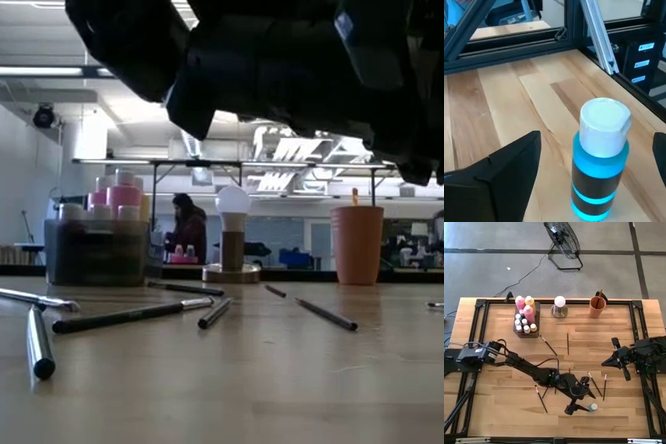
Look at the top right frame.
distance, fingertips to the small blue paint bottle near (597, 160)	0.4 inches
